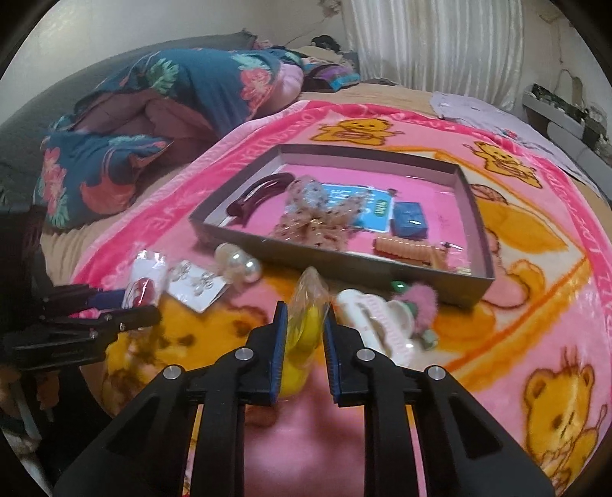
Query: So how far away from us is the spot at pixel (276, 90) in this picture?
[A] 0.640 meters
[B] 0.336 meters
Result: A
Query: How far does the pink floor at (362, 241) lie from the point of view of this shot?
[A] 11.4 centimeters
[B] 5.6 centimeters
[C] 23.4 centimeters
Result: C
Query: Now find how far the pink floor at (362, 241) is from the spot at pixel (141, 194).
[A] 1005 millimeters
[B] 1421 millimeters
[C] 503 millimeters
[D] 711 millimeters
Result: C
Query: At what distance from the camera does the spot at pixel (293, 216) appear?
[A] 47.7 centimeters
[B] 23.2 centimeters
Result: B
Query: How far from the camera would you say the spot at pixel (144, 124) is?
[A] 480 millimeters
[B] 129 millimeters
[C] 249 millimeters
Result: A
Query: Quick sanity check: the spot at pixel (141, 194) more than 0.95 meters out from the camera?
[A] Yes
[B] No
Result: B
